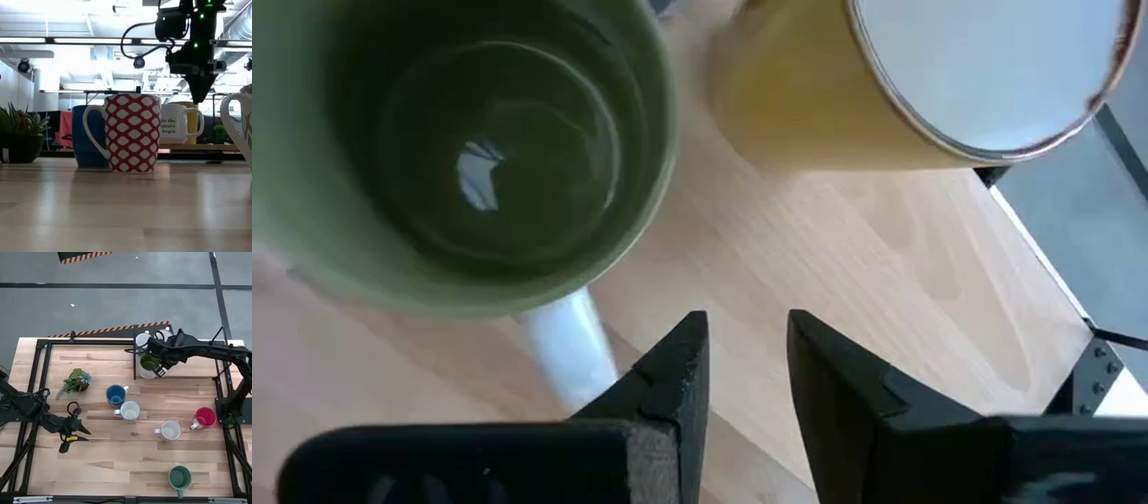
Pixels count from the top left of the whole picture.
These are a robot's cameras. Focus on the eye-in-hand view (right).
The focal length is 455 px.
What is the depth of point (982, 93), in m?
0.11
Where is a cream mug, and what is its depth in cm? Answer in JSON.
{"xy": [924, 70], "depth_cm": 10.1}
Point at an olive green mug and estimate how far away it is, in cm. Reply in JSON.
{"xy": [462, 140], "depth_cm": 17.8}
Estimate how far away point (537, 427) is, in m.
0.04
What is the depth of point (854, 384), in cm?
7.0
